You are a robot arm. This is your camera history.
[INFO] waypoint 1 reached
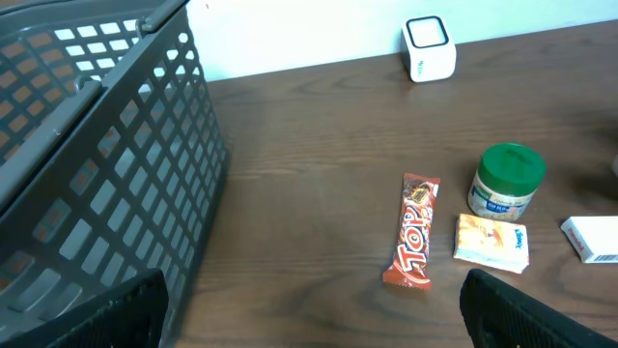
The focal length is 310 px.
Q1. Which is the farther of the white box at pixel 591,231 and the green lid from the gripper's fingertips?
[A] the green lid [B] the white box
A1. B

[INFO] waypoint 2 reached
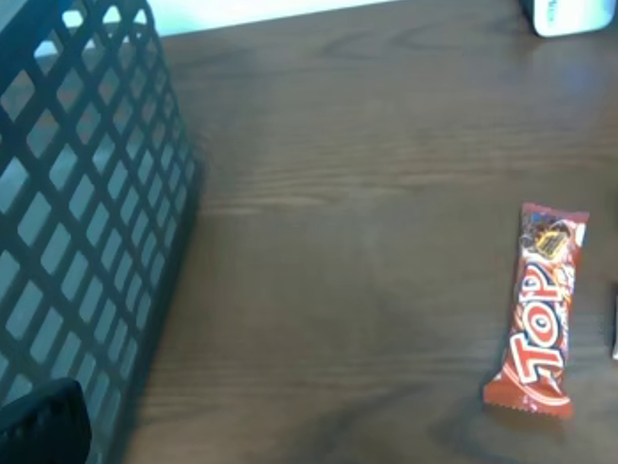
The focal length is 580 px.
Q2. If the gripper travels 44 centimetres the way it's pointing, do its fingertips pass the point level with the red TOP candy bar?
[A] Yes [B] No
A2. A

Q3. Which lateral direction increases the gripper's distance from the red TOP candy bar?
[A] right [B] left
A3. B

